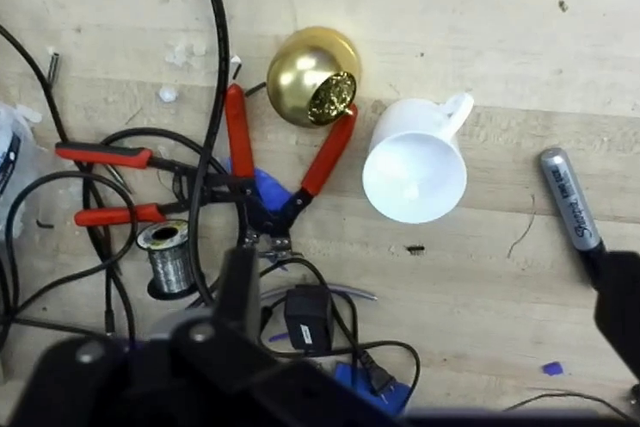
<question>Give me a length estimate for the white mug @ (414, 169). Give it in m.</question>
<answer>approximately 0.098 meters</answer>
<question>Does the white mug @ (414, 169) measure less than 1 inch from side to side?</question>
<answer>no</answer>
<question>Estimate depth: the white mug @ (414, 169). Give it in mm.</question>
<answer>approximately 446 millimeters</answer>
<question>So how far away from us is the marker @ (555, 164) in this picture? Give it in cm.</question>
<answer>approximately 49.3 centimeters</answer>
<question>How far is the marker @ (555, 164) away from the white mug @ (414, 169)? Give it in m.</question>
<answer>approximately 0.127 meters</answer>
